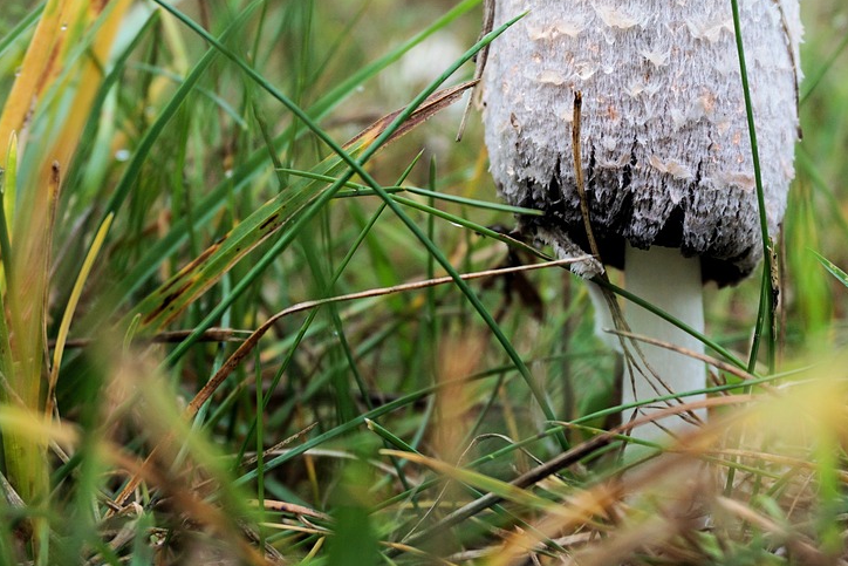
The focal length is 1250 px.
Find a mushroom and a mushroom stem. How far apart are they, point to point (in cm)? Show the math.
Mushroom: pixel (644, 5), depth ≈ 19.8 cm
Mushroom stem: pixel (652, 359), depth ≈ 23.2 cm
Difference across the image ≈ 6.3 cm
Depth difference = 23.2 − 19.8 = 3.4 cm
Straight-line distance = √(difference across the image² + depth difference²) = √(6.3² + 3.4²) = 7.2 cm
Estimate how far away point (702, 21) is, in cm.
19.9
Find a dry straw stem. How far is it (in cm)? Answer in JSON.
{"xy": [59, 2], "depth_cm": 21.9}
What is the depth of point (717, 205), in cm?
20.2
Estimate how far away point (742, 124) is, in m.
0.202
